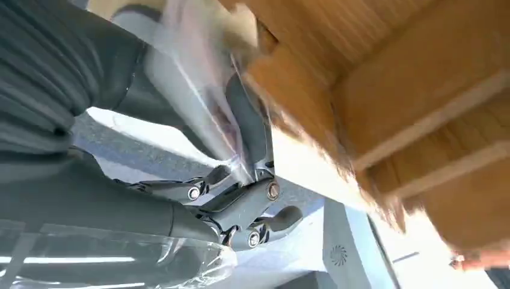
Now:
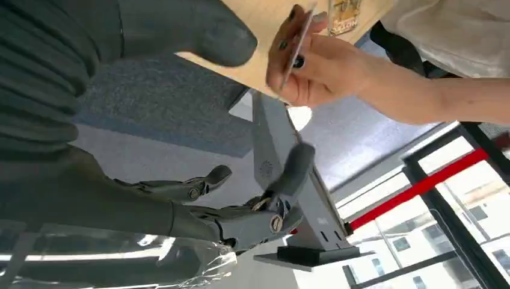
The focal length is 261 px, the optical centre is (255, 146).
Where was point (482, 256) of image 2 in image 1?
out of view
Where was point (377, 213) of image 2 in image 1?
out of view
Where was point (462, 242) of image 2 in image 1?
out of view
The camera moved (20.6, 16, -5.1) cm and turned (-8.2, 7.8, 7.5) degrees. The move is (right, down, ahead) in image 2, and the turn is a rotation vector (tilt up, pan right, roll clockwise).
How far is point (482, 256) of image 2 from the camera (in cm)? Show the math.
Match in image 1: out of view, so can't triangulate
Estimated depth: about 222.4 cm
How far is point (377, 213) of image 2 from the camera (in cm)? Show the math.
Match in image 1: out of view, so can't triangulate
Estimated depth: about 126.6 cm
